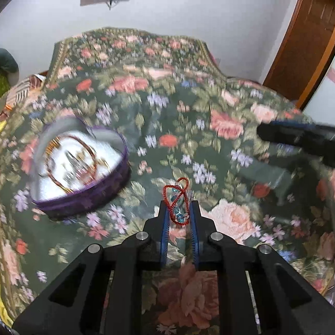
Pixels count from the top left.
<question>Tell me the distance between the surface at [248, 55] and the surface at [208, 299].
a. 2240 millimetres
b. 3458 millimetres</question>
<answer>a.</answer>
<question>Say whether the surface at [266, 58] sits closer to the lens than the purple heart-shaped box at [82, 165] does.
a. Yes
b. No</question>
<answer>b.</answer>
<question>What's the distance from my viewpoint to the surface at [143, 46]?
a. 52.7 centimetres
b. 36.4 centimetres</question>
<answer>a.</answer>
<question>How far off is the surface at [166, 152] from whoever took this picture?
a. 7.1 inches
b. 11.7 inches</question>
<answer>a.</answer>
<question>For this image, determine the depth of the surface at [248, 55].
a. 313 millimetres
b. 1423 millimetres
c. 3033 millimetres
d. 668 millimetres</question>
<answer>b.</answer>
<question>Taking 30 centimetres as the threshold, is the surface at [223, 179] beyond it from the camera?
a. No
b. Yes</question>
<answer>a.</answer>
